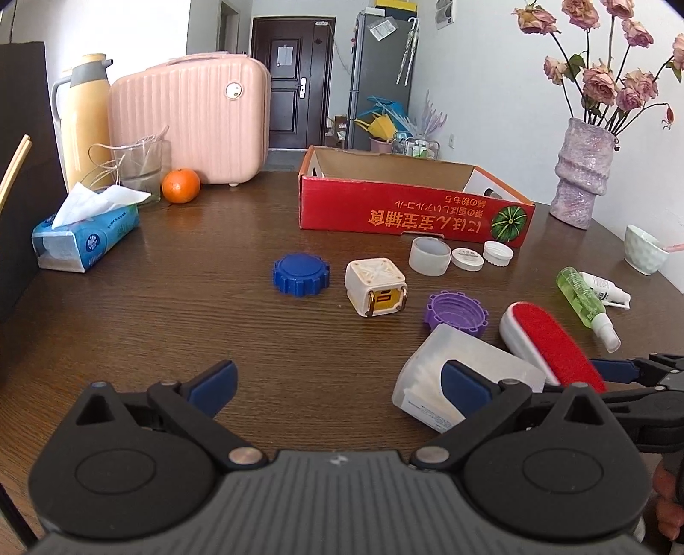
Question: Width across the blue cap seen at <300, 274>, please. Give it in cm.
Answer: about 5.3 centimetres

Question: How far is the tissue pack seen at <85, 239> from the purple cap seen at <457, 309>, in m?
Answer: about 0.392 metres

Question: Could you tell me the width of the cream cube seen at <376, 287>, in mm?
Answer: about 53 millimetres

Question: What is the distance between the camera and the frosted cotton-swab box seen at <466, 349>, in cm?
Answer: about 18.6 centimetres

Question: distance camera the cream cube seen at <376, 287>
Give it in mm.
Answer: about 252 millimetres

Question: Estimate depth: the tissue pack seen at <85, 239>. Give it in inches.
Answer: about 10.8 inches

